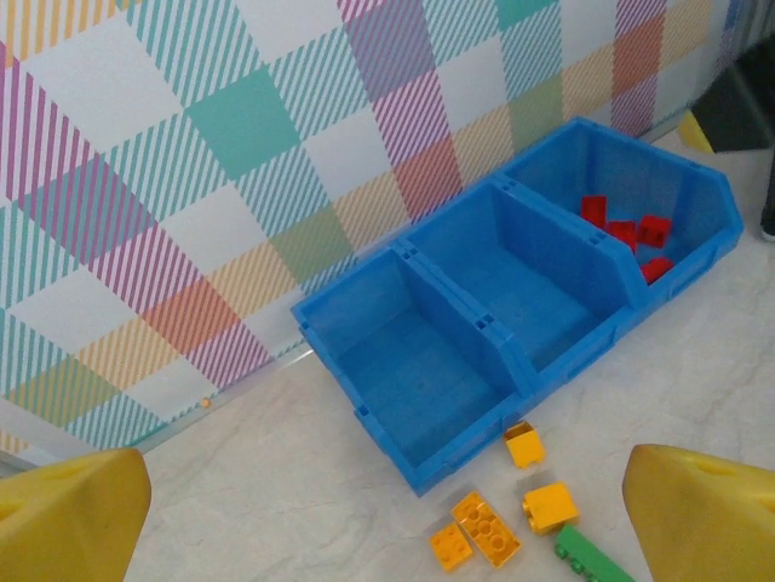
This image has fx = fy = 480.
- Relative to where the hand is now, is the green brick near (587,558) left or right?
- Right
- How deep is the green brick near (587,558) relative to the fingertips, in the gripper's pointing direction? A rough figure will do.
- 19 cm
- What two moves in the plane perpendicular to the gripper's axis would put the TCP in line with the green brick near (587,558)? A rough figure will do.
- Right 17 cm, down 30 cm
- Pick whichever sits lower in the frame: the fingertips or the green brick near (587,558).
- The green brick near (587,558)
